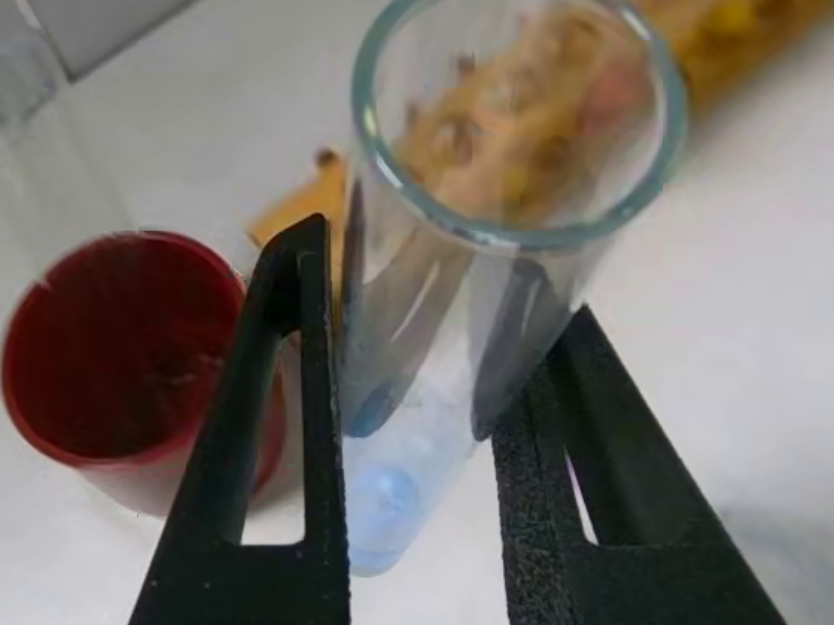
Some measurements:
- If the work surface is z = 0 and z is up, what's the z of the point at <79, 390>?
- Approx. 56 millimeters.
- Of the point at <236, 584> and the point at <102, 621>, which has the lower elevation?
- The point at <102, 621>.
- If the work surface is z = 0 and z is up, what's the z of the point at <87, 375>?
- Approx. 53 millimeters.
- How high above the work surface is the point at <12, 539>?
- Approx. 0 millimeters.
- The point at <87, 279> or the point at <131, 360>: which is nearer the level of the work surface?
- The point at <131, 360>.
